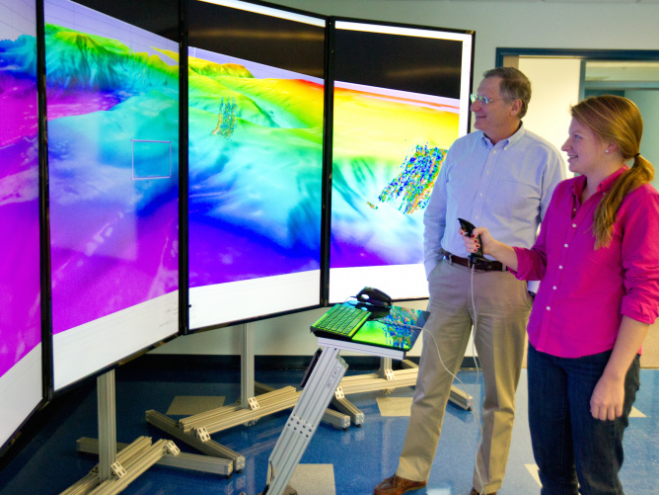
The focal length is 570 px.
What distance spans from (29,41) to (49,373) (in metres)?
0.90

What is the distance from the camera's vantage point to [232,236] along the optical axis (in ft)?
8.26

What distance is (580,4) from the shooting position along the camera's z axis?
3734 mm

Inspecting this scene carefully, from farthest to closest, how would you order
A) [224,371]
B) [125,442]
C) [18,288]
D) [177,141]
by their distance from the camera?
1. [224,371]
2. [125,442]
3. [177,141]
4. [18,288]

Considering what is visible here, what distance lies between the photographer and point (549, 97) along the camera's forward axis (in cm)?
405

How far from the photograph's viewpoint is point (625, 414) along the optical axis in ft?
4.75

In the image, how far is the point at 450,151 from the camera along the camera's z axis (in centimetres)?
236

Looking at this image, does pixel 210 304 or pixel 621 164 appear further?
pixel 210 304

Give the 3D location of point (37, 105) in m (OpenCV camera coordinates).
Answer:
(-0.77, -0.38, 1.50)

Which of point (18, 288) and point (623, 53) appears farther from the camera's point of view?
point (623, 53)

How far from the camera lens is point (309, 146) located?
2778mm

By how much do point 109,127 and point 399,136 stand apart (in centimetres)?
162

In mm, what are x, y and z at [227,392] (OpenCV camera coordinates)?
(-595, 844, 3324)

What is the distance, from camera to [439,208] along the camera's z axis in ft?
7.90

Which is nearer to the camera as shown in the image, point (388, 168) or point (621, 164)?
point (621, 164)

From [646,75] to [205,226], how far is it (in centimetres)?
477

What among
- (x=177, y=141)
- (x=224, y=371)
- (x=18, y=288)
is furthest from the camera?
(x=224, y=371)

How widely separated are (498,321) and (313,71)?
1.46 metres

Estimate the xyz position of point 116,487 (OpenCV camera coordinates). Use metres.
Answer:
(-0.81, 0.92, 2.18)

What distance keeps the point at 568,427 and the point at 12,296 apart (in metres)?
1.45

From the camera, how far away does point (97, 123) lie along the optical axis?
5.89ft

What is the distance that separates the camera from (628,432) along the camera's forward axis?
292 cm

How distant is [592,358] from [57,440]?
2.36 m
